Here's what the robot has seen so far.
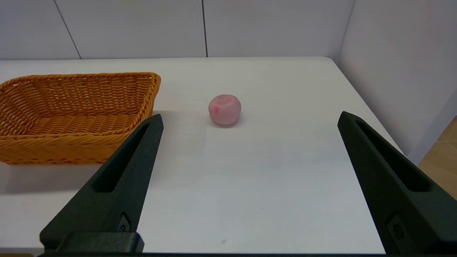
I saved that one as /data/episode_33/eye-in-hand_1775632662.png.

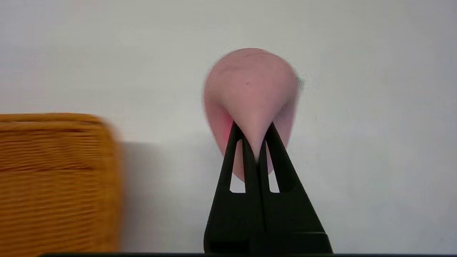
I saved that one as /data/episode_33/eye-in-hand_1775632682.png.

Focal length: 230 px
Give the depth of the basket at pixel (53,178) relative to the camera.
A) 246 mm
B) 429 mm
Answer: A
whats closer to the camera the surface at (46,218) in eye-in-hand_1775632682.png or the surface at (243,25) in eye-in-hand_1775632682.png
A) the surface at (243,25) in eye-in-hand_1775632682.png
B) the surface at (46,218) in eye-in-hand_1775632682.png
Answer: B
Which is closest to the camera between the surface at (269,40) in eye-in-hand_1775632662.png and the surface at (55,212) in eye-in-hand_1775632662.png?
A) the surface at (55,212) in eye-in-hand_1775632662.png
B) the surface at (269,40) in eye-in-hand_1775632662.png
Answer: A
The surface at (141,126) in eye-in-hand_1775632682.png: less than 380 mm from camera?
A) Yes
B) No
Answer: A
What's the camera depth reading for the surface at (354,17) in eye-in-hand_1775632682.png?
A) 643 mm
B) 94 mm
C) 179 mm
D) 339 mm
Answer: D
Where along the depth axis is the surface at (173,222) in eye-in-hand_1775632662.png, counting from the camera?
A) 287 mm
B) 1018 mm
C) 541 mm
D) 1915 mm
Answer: A
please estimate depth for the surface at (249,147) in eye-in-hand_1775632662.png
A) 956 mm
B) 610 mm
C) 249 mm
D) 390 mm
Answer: D
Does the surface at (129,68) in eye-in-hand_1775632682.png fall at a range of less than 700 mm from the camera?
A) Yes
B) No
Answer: A
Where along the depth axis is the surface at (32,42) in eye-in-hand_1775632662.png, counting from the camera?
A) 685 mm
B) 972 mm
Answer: A
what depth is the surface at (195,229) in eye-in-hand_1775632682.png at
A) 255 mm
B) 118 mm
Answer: A
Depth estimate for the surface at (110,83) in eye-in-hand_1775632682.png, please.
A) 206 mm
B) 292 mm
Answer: B
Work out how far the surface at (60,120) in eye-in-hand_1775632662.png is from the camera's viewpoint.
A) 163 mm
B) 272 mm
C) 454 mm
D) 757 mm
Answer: C
